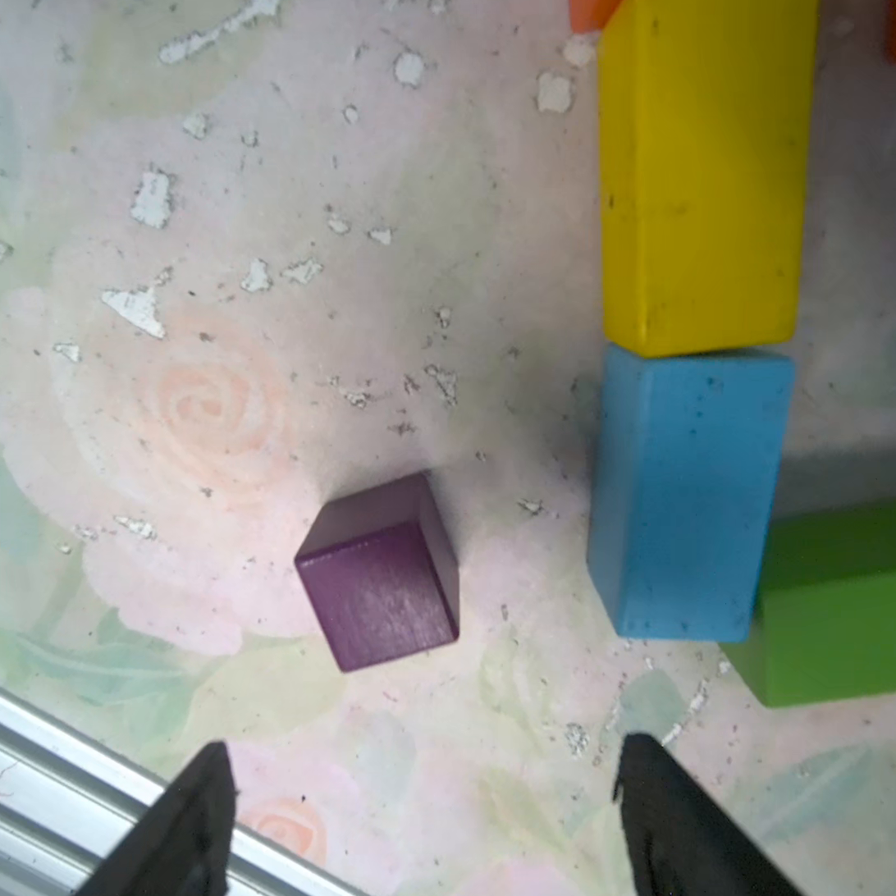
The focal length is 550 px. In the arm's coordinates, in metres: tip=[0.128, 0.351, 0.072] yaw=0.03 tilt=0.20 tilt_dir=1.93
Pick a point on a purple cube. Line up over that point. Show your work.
Purple cube: pixel (377, 565)
Going straight down, the gripper lands at: (422, 646)
Offset right in the picture ≈ -0.009 m
Offset up in the picture ≈ 0.018 m
Picture right, in the arm's axes = (cos(yaw), sin(yaw)) = (cos(0.03), sin(0.03)) = (1.000, 0.030)
Picture up, in the arm's axes = (-sin(yaw), cos(yaw)) = (-0.030, 1.000)
Move = offset right × picture right + offset up × picture up = -0.009 × (1.000, 0.030) + 0.018 × (-0.030, 1.000) = (-0.010, 0.018) m
Goal = tip + move = (0.128, 0.351) + (-0.010, 0.018) = (0.118, 0.369) m
Length of the move = √((-0.010)² + 0.018²) = 0.021 m
Lined up before moving (within 0.02 m)? 0.021 ≥ 0.02, so no
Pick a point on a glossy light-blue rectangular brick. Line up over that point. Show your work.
Glossy light-blue rectangular brick: pixel (695, 412)
Going straight down, the gripper lands at: (422, 646)
Offset right in the picture ≈ 0.052 m
Offset up in the picture ≈ 0.050 m
Picture right, in the arm's axes = (cos(yaw), sin(yaw)) = (cos(0.03), sin(0.03)) = (1.000, 0.030)
Picture up, in the arm's axes = (-sin(yaw), cos(yaw)) = (-0.030, 1.000)
Move = offset right × picture right + offset up × picture up = 0.052 × (1.000, 0.030) + 0.050 × (-0.030, 1.000) = (0.050, 0.052) m
Goal = tip + move = (0.128, 0.351) + (0.050, 0.052) = (0.178, 0.403) m
Length of the move = √(0.050² + 0.052²) = 0.072 m
Lined up before moving (within 0.02 m)? 0.072 ≥ 0.02, so no
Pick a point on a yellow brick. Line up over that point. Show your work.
Yellow brick: pixel (706, 46)
Going straight down, the gripper lands at: (422, 646)
Offset right in the picture ≈ 0.045 m
Offset up in the picture ≈ 0.108 m
Picture right, in the arm's axes = (cos(yaw), sin(yaw)) = (cos(0.03), sin(0.03)) = (1.000, 0.030)
Picture up, in the arm's axes = (-sin(yaw), cos(yaw)) = (-0.030, 1.000)
Move = offset right × picture right + offset up × picture up = 0.045 × (1.000, 0.030) + 0.108 × (-0.030, 1.000) = (0.042, 0.109) m
Goal = tip + move = (0.128, 0.351) + (0.042, 0.109) = (0.170, 0.460) m
Length of the move = √(0.042² + 0.109²) = 0.117 m
Lined up before moving (within 0.02 m)? 0.117 ≥ 0.02, so no
